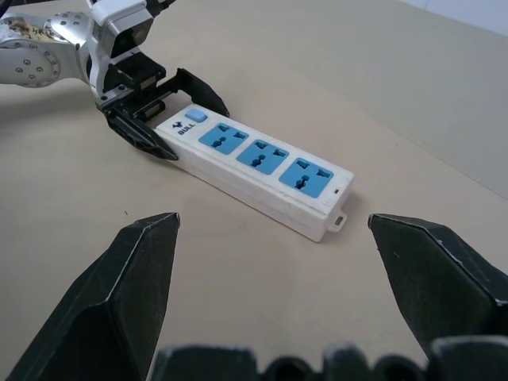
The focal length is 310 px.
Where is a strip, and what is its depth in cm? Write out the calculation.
Location: (263, 171)
Edge pixels: (238, 199), (269, 135)
Apparent size = sqrt((269 - 238)**2 + (199 - 135)**2) = 71 px
Physical size ~ 6.3 cm
Distance from the camera = focal length * physical size / apparent size = 310 * 6.3 / 71 = 27.5 cm
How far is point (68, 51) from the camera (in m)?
0.301
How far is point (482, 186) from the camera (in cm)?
29.9
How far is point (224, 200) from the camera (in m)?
0.276
